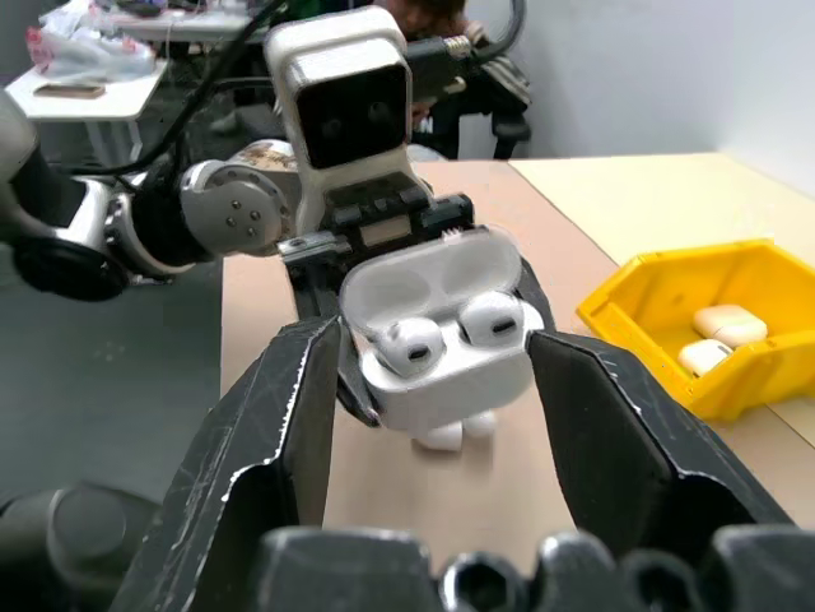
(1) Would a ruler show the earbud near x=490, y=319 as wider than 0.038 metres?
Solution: No
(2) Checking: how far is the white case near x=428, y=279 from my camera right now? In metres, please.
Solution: 0.140 metres
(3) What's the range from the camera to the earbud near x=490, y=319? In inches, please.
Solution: 5.3 inches
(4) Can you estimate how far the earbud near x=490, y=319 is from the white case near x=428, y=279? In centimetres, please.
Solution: 2.0 centimetres
